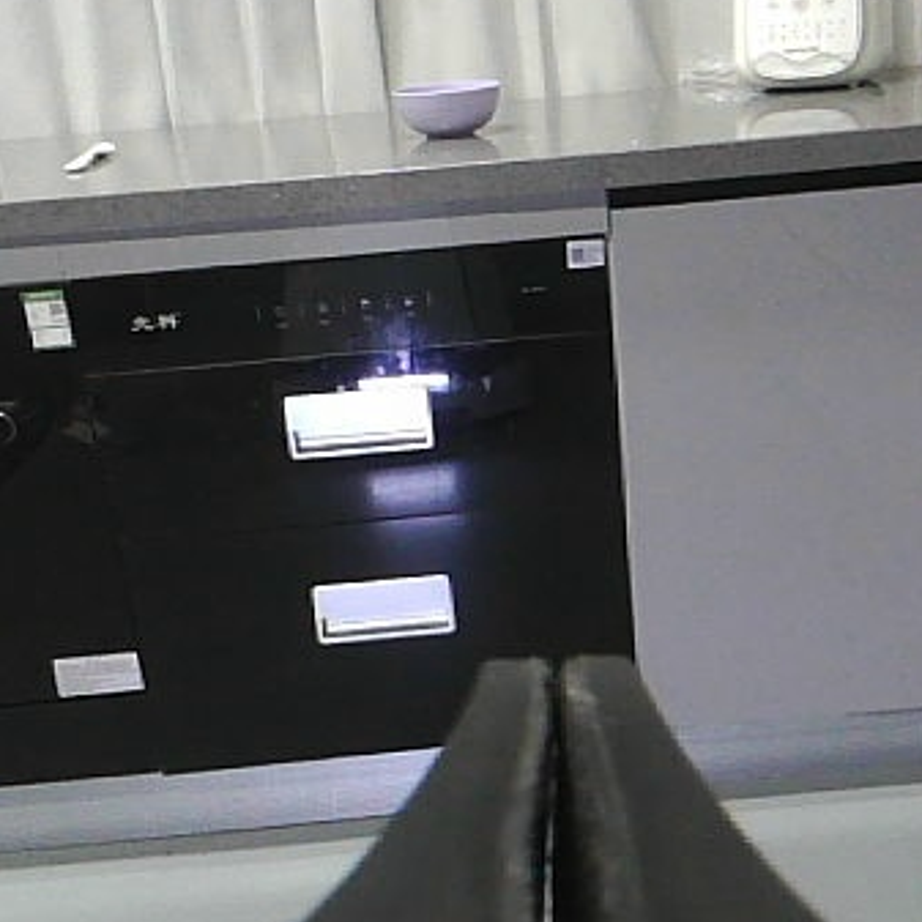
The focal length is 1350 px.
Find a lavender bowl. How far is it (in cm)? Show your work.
Location: (455, 108)
Edges: (395, 108), (493, 108)
Size in pixels = 493 - 395 = 98 px
True size ≈ 11.8 cm
Depth = focal length * true size / size in pixels = 1350 * 11.8 / 98 = 162.6 cm
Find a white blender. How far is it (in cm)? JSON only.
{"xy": [813, 9], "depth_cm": 173.2}
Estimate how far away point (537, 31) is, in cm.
202.8
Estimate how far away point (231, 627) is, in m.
1.61
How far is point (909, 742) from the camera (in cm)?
169.8
